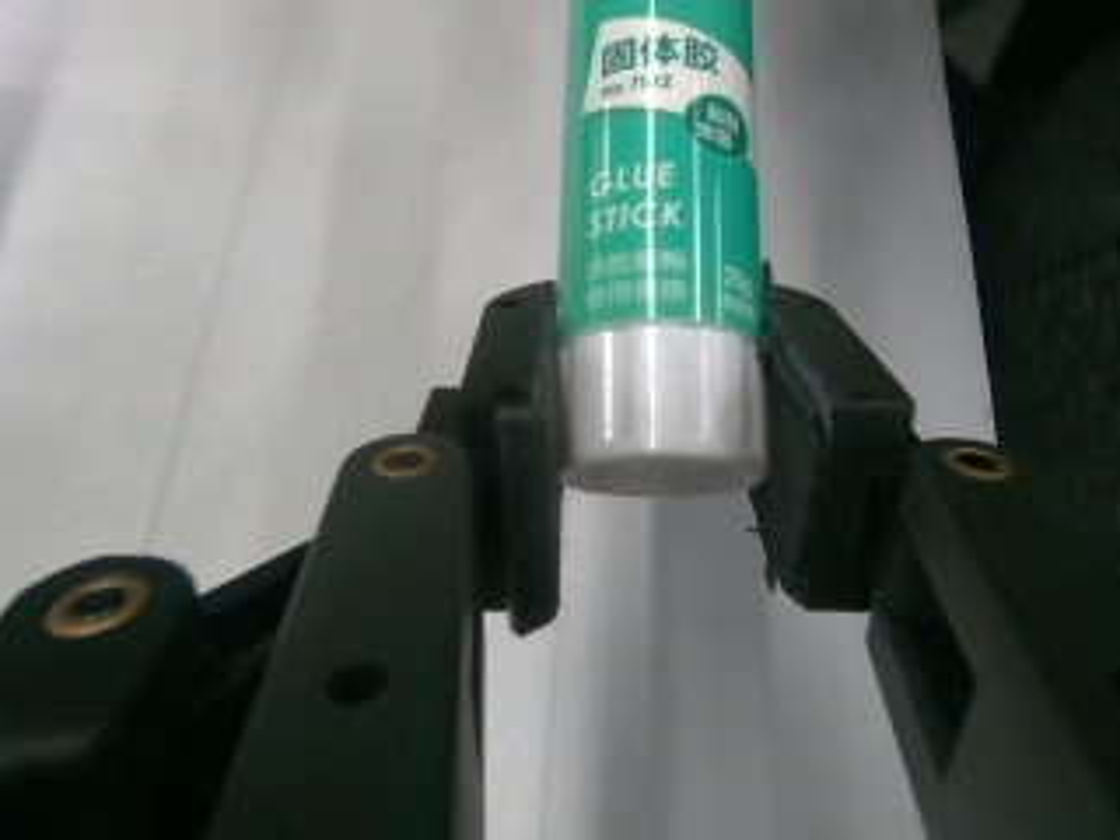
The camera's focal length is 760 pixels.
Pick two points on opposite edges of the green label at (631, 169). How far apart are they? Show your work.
Real size: about 2.8 cm
Opposite edges: (565, 169), (754, 169)
Apparent size = 754 - 565 = 189 px
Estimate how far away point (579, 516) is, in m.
0.18
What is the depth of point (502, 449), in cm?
8.3
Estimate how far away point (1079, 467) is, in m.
0.19
